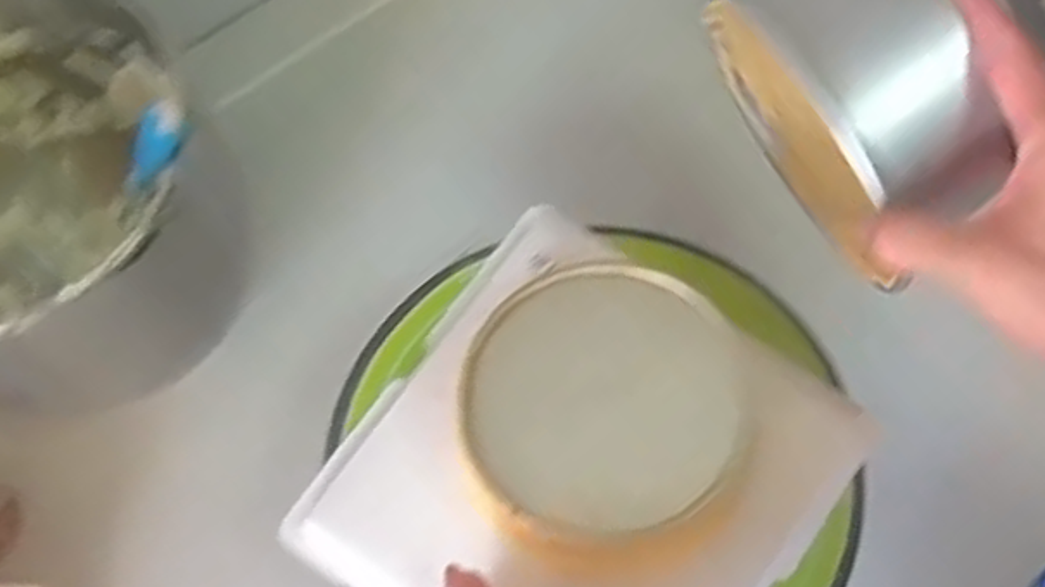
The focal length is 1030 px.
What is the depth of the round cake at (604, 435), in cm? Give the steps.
Opposite edges: (608, 260), (608, 572)
True size ≈ 15.4 cm
Apparent size = 572 − 260 = 312 px
Distance from the camera = focal length × true size / apparent size = 1030 × 15.4 / 312 = 50.8 cm
